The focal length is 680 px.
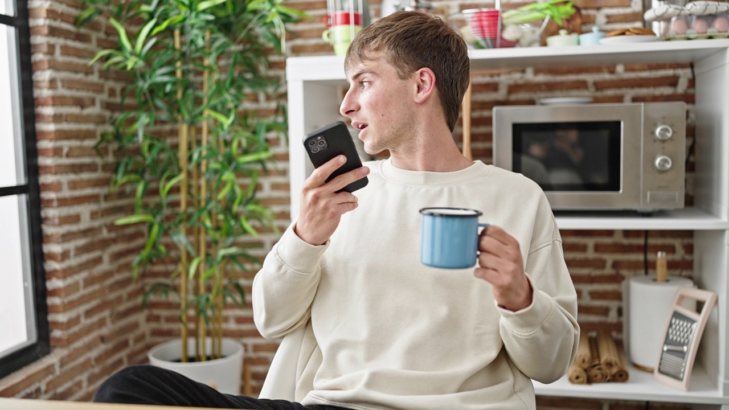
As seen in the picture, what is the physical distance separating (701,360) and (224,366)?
1.65 meters

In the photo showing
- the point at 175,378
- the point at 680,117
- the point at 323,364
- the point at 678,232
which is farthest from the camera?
the point at 678,232

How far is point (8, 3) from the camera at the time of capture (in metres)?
2.21

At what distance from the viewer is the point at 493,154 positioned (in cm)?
229

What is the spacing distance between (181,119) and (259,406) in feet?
5.04

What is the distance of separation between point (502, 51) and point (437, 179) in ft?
2.53

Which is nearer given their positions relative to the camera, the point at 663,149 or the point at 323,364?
the point at 323,364

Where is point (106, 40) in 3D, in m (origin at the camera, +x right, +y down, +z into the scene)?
(-0.98, -0.63, 2.60)

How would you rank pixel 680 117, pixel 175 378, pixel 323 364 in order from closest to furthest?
pixel 175 378
pixel 323 364
pixel 680 117

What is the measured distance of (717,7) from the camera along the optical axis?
196 centimetres

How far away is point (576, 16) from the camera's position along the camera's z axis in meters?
2.37

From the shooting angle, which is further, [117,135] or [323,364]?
[117,135]

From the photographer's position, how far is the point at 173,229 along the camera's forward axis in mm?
2701

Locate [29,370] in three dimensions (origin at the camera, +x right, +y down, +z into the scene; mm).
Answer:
(-1084, 537, 2201)

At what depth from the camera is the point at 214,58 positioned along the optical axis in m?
2.46

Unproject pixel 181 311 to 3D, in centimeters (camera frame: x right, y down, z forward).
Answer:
(-73, 42, 271)

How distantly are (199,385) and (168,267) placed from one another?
72.5 inches

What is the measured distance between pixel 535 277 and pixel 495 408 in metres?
0.26

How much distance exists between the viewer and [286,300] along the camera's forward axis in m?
1.37

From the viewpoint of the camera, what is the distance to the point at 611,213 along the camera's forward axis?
2.22 metres

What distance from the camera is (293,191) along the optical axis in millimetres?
2178

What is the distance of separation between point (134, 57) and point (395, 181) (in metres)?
1.30

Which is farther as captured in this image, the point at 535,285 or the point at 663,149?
the point at 663,149
